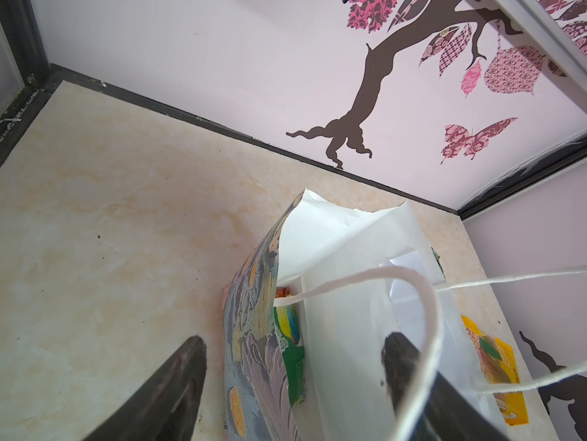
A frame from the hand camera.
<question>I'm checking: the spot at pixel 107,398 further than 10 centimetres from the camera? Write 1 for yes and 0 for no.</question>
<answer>1</answer>
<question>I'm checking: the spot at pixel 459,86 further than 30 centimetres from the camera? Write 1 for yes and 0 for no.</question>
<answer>1</answer>
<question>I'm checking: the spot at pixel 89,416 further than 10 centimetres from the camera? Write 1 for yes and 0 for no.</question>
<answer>1</answer>
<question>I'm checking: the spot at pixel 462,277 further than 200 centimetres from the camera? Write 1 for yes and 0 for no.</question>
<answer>0</answer>
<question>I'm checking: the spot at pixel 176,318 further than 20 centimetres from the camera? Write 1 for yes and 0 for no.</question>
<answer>1</answer>
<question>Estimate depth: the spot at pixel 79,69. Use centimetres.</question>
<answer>Approx. 43.0 centimetres</answer>
